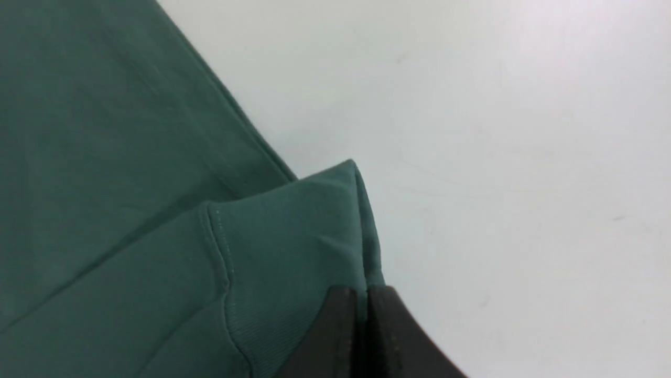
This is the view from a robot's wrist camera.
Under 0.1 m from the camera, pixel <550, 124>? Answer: No
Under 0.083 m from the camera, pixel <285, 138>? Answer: No
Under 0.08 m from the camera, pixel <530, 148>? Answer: No
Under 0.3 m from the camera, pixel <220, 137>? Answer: Yes
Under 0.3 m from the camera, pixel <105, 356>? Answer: Yes
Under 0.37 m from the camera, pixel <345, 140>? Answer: Yes
